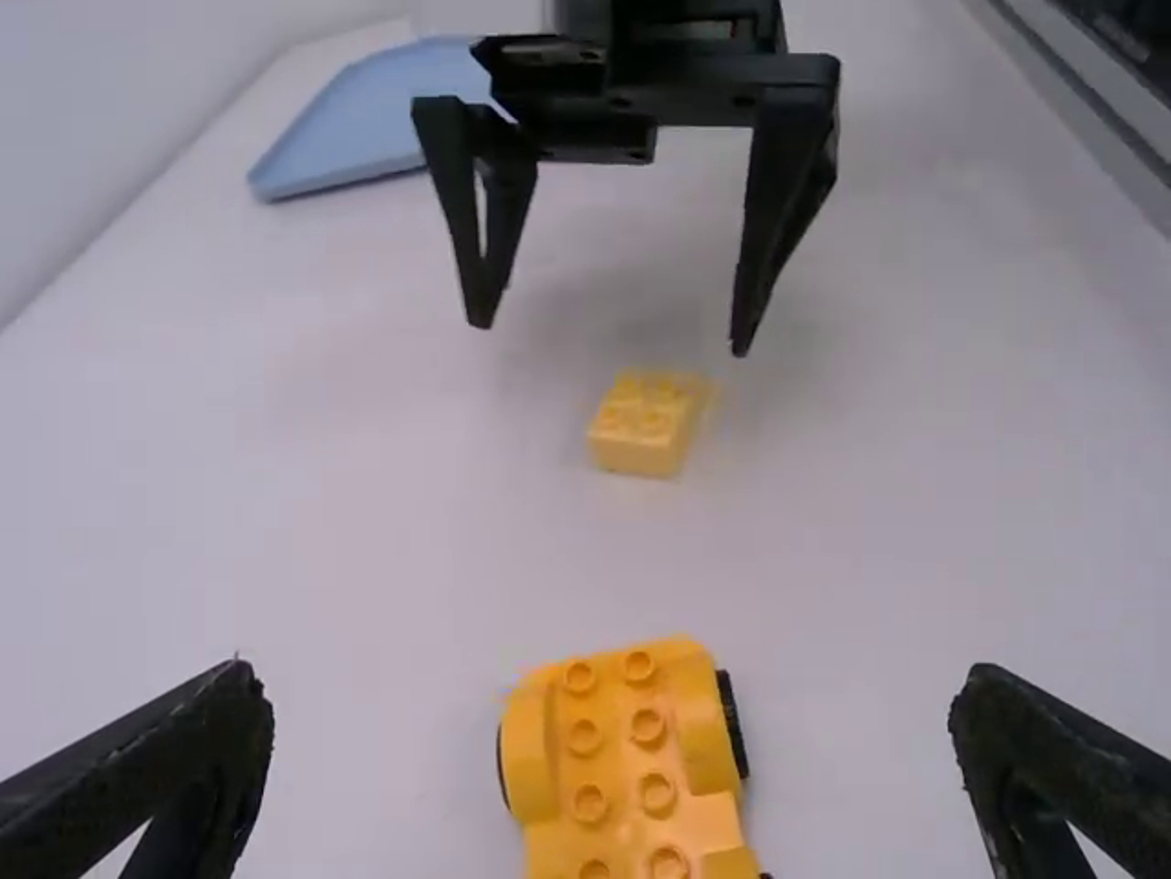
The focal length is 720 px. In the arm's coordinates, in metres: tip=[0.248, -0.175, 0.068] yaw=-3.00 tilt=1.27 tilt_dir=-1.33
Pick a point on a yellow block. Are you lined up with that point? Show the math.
Yellow block: at (648, 416)
Spot straight below the gripper: below the image
Offset right in the image ≈ -0.007 m
Offset up in the image ≈ 0.143 m
Image right, in the arm's axes = (cos(yaw), sin(yaw)) = (cos(-3.00), sin(-3.00)) = (-0.990, -0.141)
Image up, in the arm's axes = (-sin(yaw), cos(yaw)) = (0.141, -0.990)
Move = offset right × image right + offset up × image up = -0.007 × (-0.990, -0.141) + 0.143 × (0.141, -0.990) = (0.027, -0.141) m
Goal = tip + move = (0.248, -0.175) + (0.027, -0.141) = (0.275, -0.316) m
Length of the move = √(0.027² + (-0.141)²) = 0.144 m
Lined up (within 0.02 m)? 0.144 ≥ 0.02, so no
